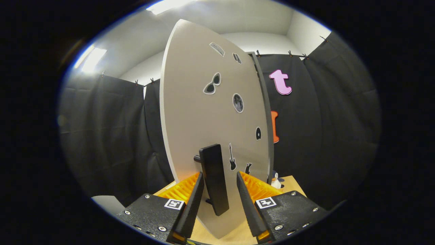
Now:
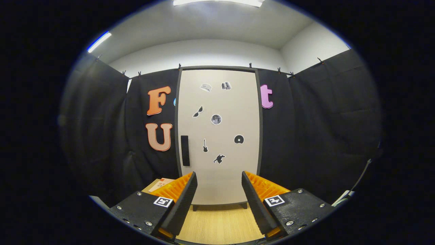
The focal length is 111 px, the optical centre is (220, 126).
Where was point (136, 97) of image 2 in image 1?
[153, 102]
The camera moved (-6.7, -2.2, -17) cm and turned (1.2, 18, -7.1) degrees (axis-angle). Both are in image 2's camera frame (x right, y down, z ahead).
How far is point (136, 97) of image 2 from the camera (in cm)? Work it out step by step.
Same point in image 1: (153, 102)
Lens distortion: too large to triangulate
Estimated depth ≈ 99.2 cm
